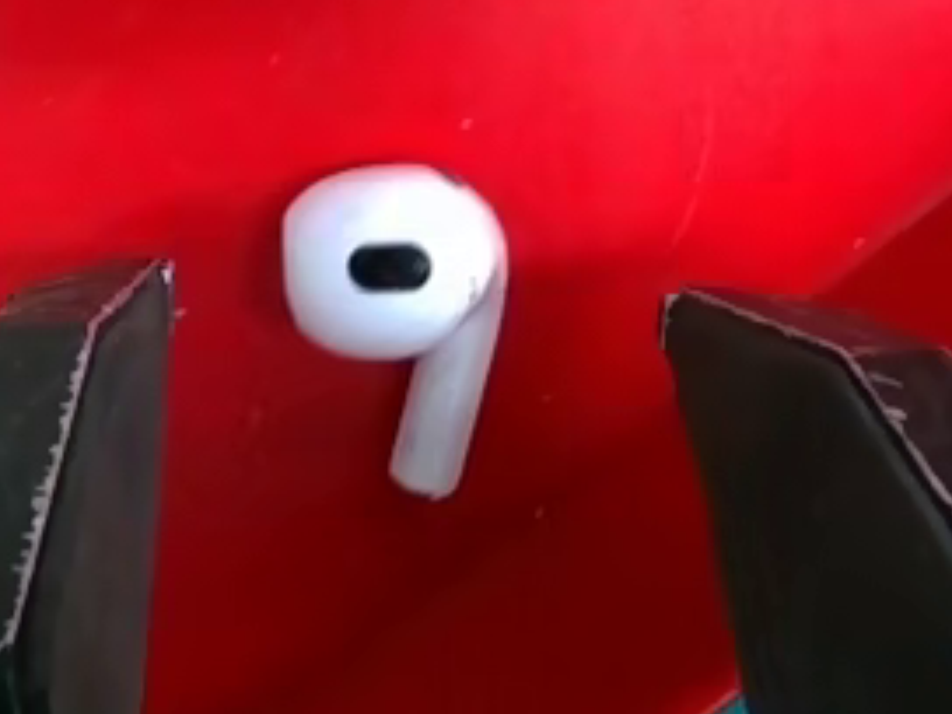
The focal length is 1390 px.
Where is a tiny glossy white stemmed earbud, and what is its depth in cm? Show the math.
Pixel: (393, 253)
Opposite edges: (302, 330), (495, 330)
Apparent size = 495 - 302 = 193 px
Actual size ≈ 1.5 cm
Depth = focal length × actual size / apparent size = 1390 × 1.5 / 193 = 10.8 cm
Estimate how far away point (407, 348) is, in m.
0.107
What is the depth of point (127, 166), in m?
0.106
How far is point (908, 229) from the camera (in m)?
0.113
